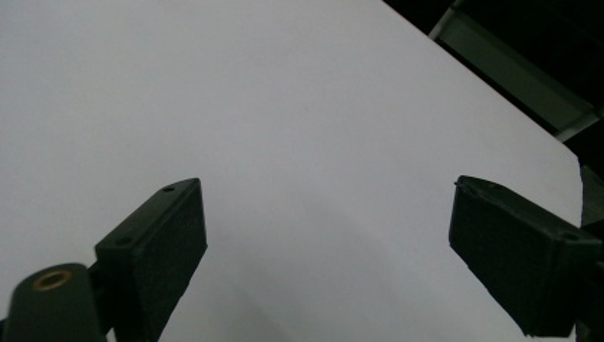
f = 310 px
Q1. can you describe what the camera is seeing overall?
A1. a plain, pale surface fills most of the view, with two dark gripper fingers reaching in from the lower left and lower right. past the edge at the top right it's mostly dark, with a greyish-green panel showing.

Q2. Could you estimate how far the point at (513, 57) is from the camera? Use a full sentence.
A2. The estimated depth of the point at (513, 57) from the camera is 151.3 centimeters.

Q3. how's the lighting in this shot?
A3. it's pretty dim, with the dark areas almost losing their detail.

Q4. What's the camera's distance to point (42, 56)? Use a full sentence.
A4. Point (42, 56) has a depth from the camera of 17.5 centimeters.

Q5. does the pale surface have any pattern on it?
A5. no, it's plain

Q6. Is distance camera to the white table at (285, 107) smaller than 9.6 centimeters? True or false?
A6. False

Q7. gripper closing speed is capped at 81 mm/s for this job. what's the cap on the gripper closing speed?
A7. it's capped at 81 mm/s.

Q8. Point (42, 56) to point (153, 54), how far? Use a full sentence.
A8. The distance from point (42, 56) to point (153, 54) is 5.9 centimeters.

